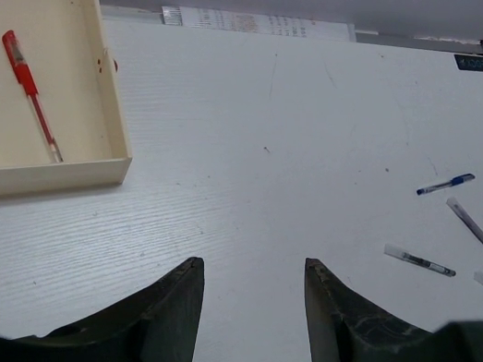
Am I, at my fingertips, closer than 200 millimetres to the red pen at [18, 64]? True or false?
False.
